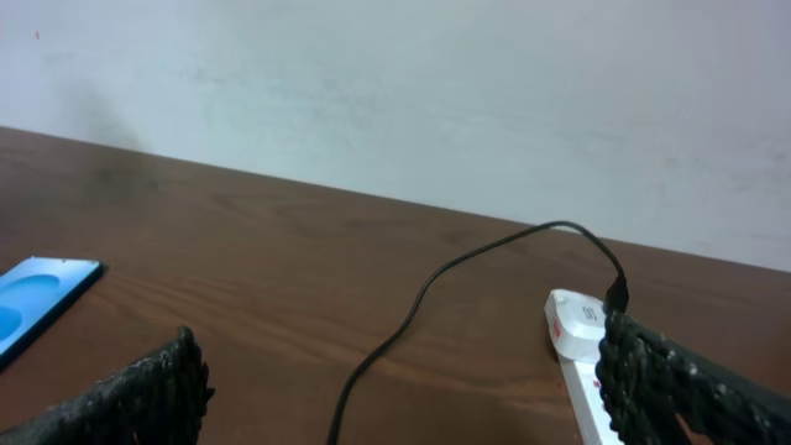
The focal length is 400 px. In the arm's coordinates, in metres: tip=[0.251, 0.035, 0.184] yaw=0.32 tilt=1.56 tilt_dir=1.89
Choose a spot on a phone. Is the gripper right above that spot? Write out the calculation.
Phone: pixel (45, 283)
Going straight down, the gripper lands: below the picture
Gap right in the picture ≈ -0.299 m
Gap up in the picture ≈ 0.232 m
Picture right, in the arm's axes = (cos(yaw), sin(yaw)) = (cos(0.32), sin(0.32)) = (0.949, 0.315)
Picture up, in the arm's axes = (-sin(yaw), cos(yaw)) = (-0.315, 0.949)
Move = gap right × picture right + gap up × picture up = -0.299 × (0.949, 0.315) + 0.232 × (-0.315, 0.949) = (-0.357, 0.126) m
Goal = tip + move = (0.251, 0.035) + (-0.357, 0.126) = (-0.106, 0.161) m
Length of the move = √((-0.357)² + 0.126²) = 0.379 m
Lined up (within 0.02 m)? 0.379 ≥ 0.02, so no
